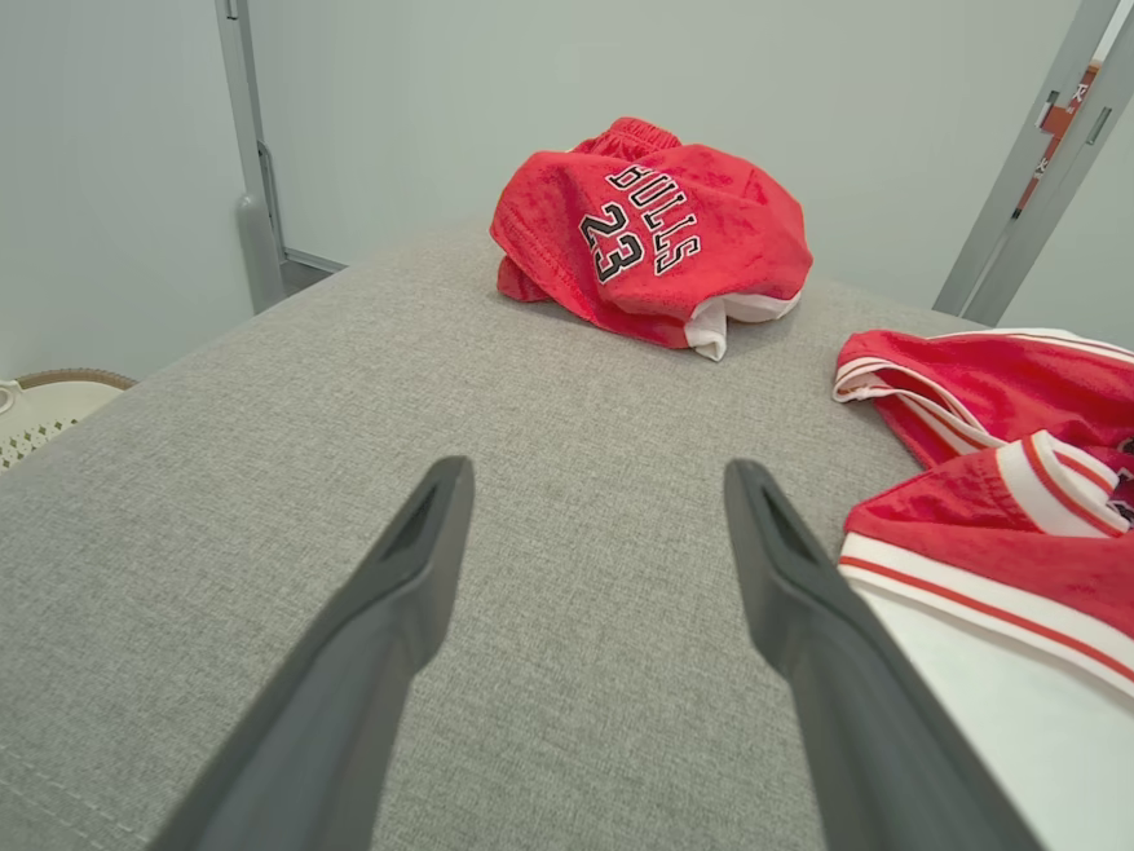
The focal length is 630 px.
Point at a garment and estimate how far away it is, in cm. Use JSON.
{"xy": [645, 230], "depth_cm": 32.7}
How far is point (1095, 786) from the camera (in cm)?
17.4
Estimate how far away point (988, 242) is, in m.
0.690
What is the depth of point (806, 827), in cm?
17.3
